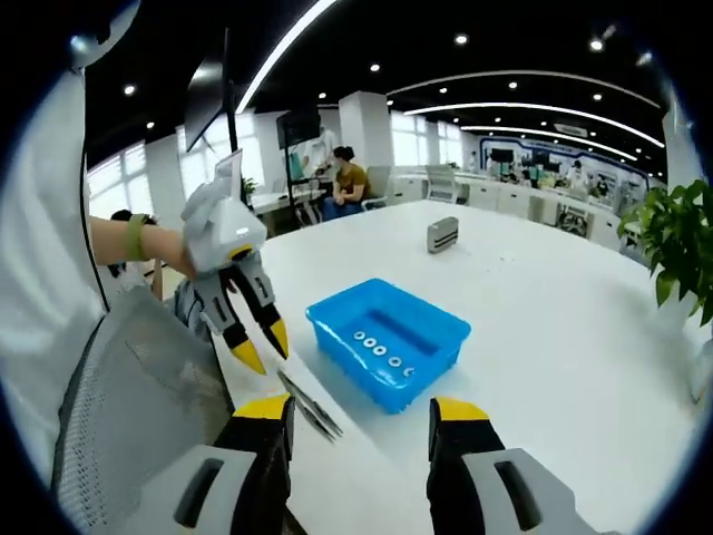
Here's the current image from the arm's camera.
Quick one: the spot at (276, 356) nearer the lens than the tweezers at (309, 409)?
No.
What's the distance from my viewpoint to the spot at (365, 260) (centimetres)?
Approximately 54.2 centimetres.
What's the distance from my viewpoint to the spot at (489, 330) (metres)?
Approximately 0.293 metres.
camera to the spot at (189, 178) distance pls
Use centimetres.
Approximately 283.3 centimetres.
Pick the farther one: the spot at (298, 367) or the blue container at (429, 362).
The spot at (298, 367).
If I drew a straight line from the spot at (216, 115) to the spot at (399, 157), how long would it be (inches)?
Approximately 195.6 inches.
